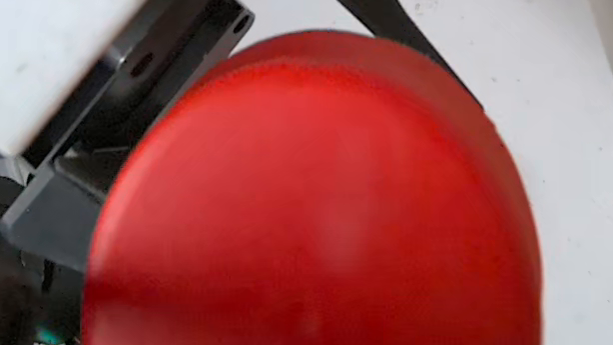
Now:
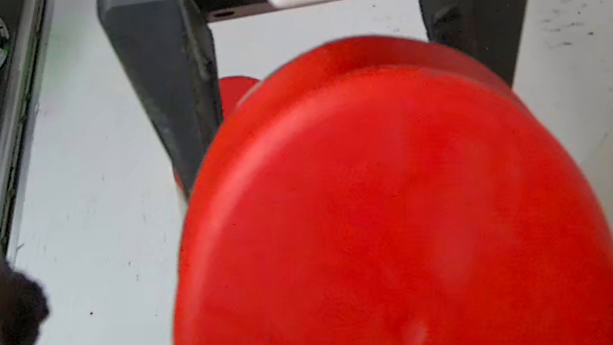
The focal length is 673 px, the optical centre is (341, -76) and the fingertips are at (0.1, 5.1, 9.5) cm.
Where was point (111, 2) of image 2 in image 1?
[24, 219]
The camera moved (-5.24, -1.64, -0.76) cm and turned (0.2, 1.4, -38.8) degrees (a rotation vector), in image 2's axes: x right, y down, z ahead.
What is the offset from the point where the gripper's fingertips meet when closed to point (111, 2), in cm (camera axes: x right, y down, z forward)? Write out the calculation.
Match in image 1: (24, 219)
Lens distortion: small
With the camera's turn undone = (24, 219) rotated by (-0.2, -1.4, 38.8) degrees = (-114, -47)
Disparity in x = -114 − 111 = -225 px
Pixels from centre = -114 − 341 = -455 px
Depth = (focal length × move right − pixels from centre × move ahead) ÷ disparity = (673 × (-5.24) − (-455) × (-0.76)) ÷ (-225) = (-3526.52 − 345.8) ÷ (-225) = -3872.32 ÷ (-225) = 17.2 cm
Right of the camera = (x − centre x) × depth ÷ focal length = (111 − 341) × 17.2 ÷ 673 = -5.9 cm
Down from the camera = (y − centre y) × depth ÷ focal length = (2 − (-76)) × 17.2 ÷ 673 = 2.0 cm
From the fingertips = (right, down, depth) − fingertips = (-5.9, 2.0, 17.2) − (0.1, 5.1, 9.5) = (-6.0, -3.1, 7.7) cm
Between the fingers? no
